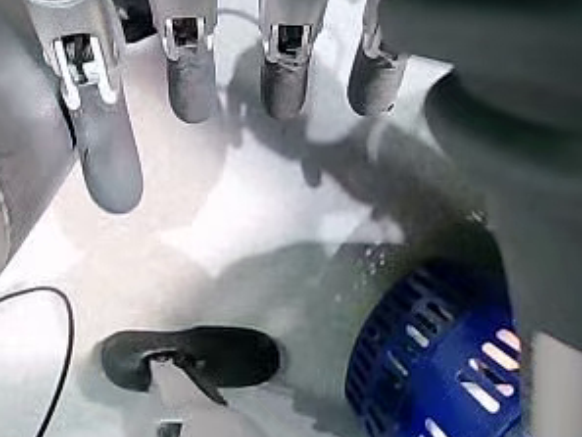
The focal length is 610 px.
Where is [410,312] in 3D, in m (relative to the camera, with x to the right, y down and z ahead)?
(0.106, 0.085, 0.559)

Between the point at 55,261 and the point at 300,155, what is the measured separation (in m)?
0.273

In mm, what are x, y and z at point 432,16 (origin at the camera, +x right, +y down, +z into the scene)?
(14, -20, 64)

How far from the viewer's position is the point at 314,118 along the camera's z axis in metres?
0.621

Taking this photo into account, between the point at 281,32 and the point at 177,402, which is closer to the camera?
the point at 281,32

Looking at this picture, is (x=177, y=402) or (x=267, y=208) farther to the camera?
(x=267, y=208)

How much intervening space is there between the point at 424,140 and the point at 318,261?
164 millimetres

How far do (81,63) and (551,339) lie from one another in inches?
4.19

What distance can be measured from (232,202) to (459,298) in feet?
0.786

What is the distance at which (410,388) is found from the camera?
20.31 inches

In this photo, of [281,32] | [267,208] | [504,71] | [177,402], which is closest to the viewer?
[504,71]

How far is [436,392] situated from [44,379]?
419 mm

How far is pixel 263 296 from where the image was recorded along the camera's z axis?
66.9 cm

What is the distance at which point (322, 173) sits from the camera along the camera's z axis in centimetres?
63.6

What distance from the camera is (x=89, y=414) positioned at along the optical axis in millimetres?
683

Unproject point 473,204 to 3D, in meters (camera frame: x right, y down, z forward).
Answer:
(0.184, -0.012, 0.650)

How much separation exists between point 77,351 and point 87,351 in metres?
0.010

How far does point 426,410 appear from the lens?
0.492 m

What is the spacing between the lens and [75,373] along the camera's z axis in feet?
2.157

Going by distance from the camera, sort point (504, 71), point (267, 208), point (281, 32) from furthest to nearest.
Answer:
point (267, 208) → point (281, 32) → point (504, 71)

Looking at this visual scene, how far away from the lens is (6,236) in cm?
12.2

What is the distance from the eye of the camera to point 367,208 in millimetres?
651
